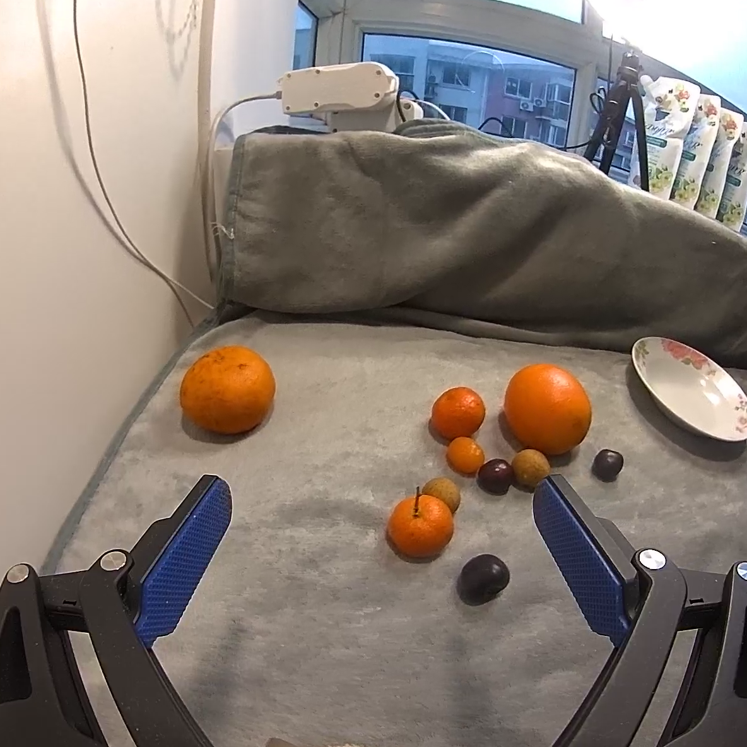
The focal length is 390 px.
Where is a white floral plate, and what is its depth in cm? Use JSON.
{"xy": [686, 384], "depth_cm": 36.0}
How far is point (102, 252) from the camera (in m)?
0.226
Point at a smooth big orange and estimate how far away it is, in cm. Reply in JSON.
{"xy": [549, 412], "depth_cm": 25.9}
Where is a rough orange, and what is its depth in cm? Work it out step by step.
Position in the image: (458, 409)
Edges: (438, 433), (477, 393)
Size in the image = √((477 − 438)² + (433 − 393)²) = 56 px
True size ≈ 4.1 cm
Distance = focal length × true size / size in the image = 390 × 4.1 / 56 = 28.6 cm
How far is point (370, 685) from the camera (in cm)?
14.2
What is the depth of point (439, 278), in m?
0.374
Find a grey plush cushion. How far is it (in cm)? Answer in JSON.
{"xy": [311, 638], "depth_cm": 16.1}
